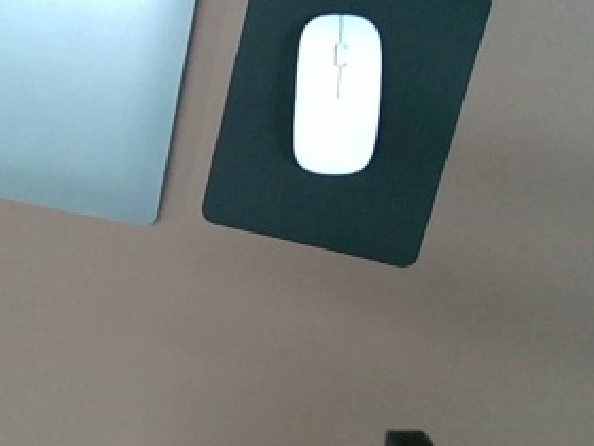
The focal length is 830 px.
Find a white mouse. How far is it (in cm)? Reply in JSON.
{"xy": [340, 58], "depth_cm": 56.0}
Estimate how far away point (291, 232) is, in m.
0.615
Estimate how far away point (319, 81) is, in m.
0.561
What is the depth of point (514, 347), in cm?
62.2
